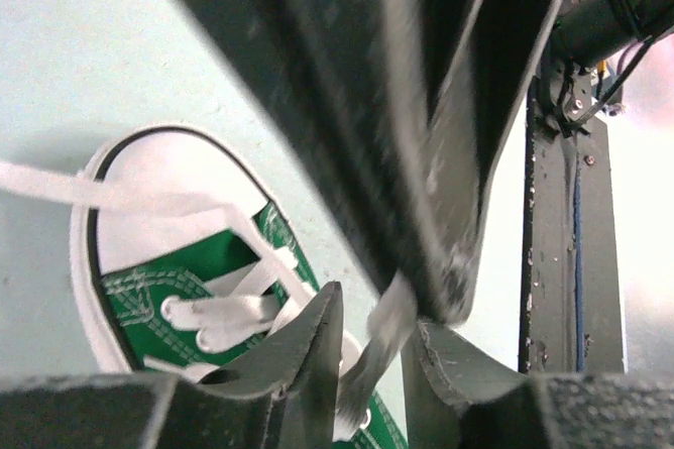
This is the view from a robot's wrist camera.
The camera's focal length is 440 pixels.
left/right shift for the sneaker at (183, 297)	3in to the left
